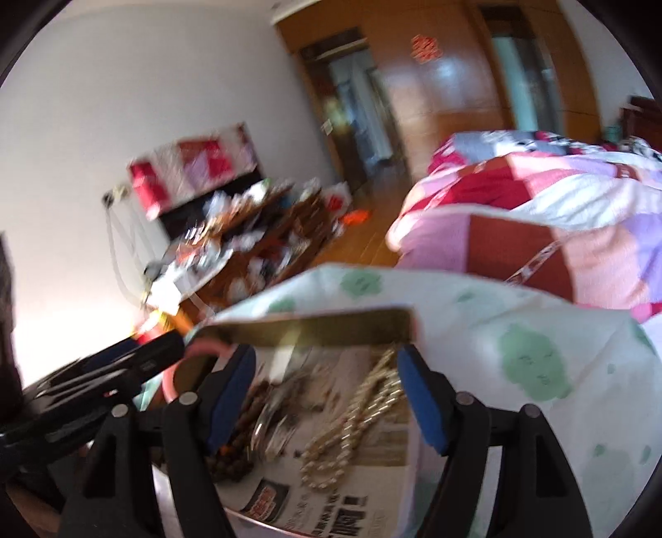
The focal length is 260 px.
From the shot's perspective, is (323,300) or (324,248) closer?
(323,300)

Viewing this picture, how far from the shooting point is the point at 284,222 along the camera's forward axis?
62.84 inches

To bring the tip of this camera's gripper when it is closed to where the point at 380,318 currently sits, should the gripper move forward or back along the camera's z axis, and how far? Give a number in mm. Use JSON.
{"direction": "forward", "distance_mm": 56}

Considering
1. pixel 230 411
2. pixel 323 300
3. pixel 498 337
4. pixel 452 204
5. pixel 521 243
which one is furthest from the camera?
pixel 452 204

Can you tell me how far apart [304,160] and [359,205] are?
751 millimetres

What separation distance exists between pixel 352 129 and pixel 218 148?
100.87 inches

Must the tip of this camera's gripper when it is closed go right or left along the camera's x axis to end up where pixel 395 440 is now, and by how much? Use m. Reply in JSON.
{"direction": "right", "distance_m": 0.044}

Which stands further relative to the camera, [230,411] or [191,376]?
[191,376]

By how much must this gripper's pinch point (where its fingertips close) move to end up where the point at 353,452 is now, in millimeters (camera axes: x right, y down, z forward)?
(18, 69, 2)

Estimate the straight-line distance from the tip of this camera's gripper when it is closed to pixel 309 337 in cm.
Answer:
9.1

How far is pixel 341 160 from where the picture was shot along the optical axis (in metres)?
2.92

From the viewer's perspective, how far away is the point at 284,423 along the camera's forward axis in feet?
0.53

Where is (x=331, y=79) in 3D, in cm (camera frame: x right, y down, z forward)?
(12.0, -290.4, 277.0)

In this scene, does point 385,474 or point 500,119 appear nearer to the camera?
point 385,474

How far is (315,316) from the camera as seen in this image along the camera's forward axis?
200 mm

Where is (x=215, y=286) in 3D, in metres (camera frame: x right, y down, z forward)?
(-0.509, 0.016, 1.128)

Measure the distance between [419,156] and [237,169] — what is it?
80.09 inches

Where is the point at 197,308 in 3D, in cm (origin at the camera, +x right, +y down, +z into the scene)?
(-57.2, 12.0, 106.1)

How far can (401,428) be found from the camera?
136 mm

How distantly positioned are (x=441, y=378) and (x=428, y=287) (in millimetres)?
161

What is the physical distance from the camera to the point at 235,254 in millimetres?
1233

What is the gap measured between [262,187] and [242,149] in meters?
0.46

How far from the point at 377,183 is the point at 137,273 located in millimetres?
3073

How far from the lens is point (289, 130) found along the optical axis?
7.256 ft

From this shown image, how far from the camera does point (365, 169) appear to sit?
3.48 m

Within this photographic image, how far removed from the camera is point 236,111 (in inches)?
65.66

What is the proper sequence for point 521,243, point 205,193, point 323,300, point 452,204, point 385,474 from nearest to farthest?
point 385,474 → point 323,300 → point 521,243 → point 452,204 → point 205,193
